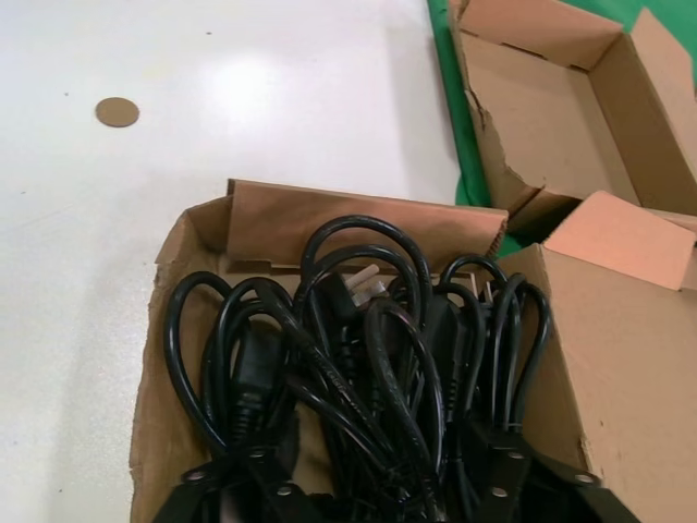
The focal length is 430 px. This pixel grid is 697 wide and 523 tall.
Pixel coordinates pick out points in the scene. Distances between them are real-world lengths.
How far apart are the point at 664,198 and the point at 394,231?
304 millimetres

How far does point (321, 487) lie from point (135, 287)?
0.15 meters

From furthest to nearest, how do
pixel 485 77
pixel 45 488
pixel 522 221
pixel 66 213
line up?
1. pixel 485 77
2. pixel 522 221
3. pixel 66 213
4. pixel 45 488

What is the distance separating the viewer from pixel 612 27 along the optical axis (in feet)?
1.44

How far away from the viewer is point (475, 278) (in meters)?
0.29

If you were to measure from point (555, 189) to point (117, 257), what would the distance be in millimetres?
284

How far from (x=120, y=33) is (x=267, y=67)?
109 mm

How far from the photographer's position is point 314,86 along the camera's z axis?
348mm

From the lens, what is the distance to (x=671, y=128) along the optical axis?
0.39 meters

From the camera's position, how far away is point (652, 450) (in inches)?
10.11

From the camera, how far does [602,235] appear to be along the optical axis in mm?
302

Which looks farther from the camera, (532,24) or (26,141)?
(532,24)

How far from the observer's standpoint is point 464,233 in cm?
27.4

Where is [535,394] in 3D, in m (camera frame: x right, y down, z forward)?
(0.111, 0.079, 0.255)

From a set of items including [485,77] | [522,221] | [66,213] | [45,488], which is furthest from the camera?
[485,77]

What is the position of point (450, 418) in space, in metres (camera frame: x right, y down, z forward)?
(0.051, 0.080, 0.219)

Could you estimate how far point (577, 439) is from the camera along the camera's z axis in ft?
0.76

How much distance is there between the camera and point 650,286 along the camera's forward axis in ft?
1.12

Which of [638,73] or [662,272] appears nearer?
[662,272]

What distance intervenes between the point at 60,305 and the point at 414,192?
9.52 inches

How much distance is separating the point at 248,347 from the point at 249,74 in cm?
22.3

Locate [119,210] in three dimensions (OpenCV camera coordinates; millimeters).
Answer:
(-140, -32, 256)

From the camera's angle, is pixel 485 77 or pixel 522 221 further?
pixel 485 77
